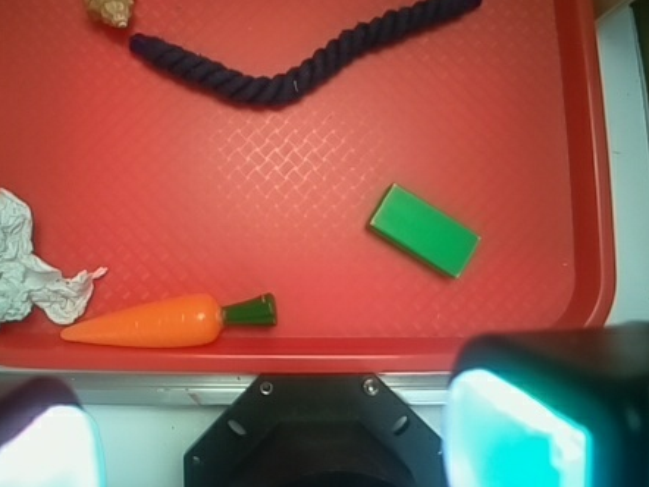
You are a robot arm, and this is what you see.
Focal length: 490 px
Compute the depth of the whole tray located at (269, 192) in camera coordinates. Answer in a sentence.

It's roughly 291 millimeters from the lens.

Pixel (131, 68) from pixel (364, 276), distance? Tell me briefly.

About 192 millimeters, straight-line.

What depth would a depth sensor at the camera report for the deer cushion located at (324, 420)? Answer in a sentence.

I can't see the deer cushion here.

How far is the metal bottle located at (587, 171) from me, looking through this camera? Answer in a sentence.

This image doesn't seem to have a metal bottle in it.

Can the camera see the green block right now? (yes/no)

Yes.

